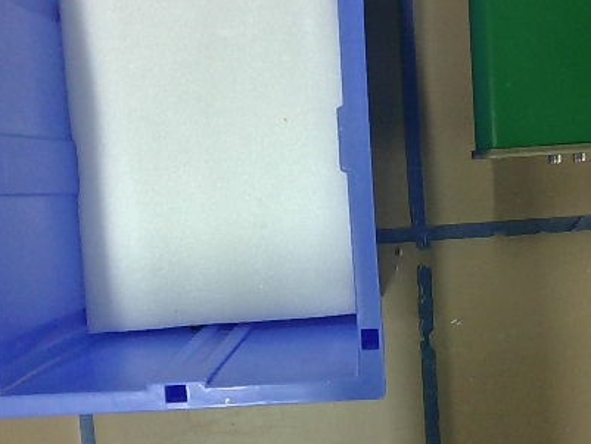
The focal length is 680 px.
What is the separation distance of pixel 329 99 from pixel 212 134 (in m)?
0.075

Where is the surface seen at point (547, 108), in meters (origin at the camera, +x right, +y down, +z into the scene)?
(0.138, -0.063, 0.368)

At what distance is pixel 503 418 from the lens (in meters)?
0.448

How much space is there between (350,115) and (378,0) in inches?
6.32

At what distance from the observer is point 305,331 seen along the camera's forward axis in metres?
0.412

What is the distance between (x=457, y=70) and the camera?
438 millimetres

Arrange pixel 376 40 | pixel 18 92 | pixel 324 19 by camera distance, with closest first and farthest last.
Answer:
pixel 18 92, pixel 324 19, pixel 376 40

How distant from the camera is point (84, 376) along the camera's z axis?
1.207ft

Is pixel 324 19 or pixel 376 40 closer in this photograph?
pixel 324 19

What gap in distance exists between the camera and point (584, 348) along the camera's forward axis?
17.24 inches

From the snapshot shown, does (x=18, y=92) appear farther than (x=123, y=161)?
No

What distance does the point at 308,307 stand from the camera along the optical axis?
0.424 metres

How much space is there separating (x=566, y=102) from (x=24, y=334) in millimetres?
317

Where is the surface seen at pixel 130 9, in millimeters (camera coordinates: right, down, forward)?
(-100, -129, 430)

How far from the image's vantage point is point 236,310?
43.0 cm

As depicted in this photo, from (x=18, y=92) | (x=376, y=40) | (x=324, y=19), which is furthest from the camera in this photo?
(x=376, y=40)

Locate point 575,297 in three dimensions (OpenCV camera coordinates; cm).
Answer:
(18.5, 5.0, 43.7)

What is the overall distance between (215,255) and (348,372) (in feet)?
0.438

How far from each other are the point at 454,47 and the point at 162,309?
250 mm

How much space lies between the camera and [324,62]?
417mm

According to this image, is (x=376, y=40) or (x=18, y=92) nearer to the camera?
(x=18, y=92)

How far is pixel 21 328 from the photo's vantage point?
0.371 meters

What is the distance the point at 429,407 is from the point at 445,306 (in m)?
0.071
